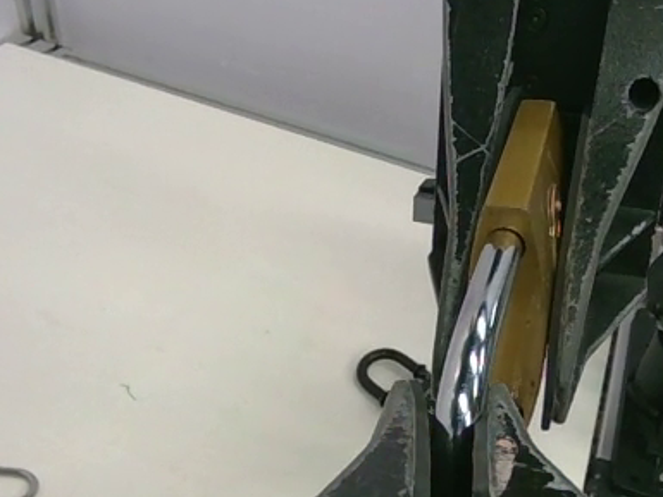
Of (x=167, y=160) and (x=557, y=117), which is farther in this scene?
(x=167, y=160)

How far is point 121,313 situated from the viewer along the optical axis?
1.888 ft

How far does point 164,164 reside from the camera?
733 millimetres

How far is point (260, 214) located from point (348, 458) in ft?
0.89

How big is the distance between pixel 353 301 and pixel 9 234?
274 mm

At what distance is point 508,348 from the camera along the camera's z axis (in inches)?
5.93

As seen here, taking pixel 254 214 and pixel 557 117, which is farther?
pixel 254 214

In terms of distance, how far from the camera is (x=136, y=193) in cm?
69.4

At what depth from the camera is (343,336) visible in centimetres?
57.2

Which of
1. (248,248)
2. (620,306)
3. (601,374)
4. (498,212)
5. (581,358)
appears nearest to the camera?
(498,212)

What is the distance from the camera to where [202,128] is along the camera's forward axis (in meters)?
0.79

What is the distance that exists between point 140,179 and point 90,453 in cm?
29.8

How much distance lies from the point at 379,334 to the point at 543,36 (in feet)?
1.31

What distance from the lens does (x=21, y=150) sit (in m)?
0.73

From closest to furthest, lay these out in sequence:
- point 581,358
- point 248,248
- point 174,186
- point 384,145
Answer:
1. point 581,358
2. point 248,248
3. point 174,186
4. point 384,145

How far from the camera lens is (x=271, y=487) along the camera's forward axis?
0.46 meters

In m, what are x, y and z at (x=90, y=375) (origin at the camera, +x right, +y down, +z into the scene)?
(-0.158, 0.086, 0.528)

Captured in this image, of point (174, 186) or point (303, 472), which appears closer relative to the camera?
point (303, 472)

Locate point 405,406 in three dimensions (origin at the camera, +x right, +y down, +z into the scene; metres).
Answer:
(0.013, 0.027, 0.125)

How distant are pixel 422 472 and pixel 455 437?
0.01m

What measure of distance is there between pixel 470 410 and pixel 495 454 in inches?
0.82

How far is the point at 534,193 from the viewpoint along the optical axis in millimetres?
151

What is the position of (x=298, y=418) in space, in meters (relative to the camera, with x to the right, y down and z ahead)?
(-0.021, 0.115, 0.507)
